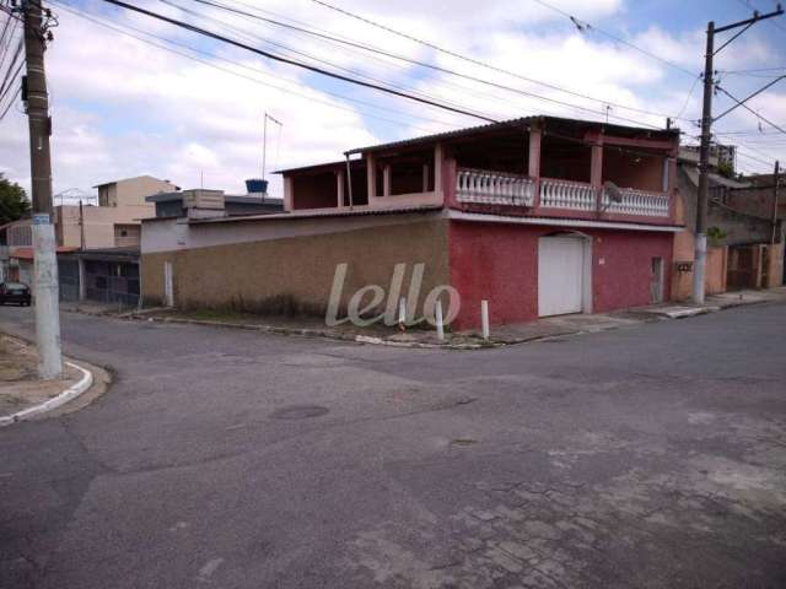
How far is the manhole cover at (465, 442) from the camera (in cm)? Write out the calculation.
Endpoints: (449, 442), (478, 442)
Physical size ~ 27.1 cm
Size in the image = 478 - 449 = 29 px
Focal length ~ 620 px
Distance = focal length * physical size / size in the image = 620 * 27.1 / 29 = 579.4 cm
